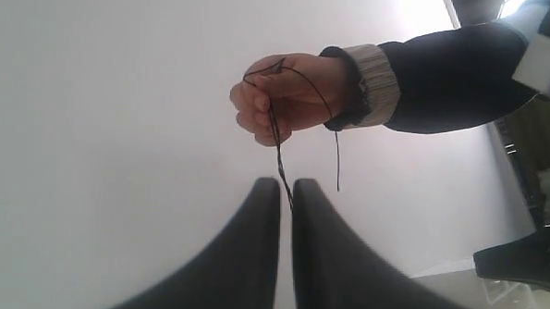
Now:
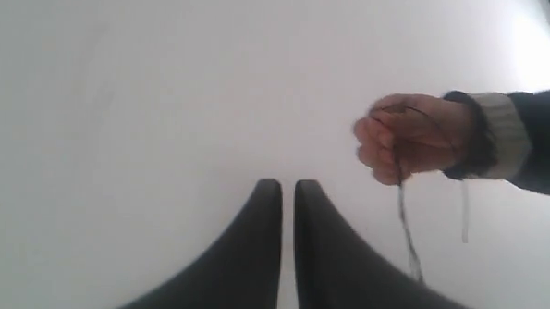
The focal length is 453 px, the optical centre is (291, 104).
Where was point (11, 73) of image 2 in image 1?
out of view
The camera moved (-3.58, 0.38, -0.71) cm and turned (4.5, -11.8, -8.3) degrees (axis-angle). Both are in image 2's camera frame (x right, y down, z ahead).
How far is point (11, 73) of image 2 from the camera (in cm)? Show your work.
In image 1: out of view, so can't triangulate
Estimated depth: about 56.5 cm
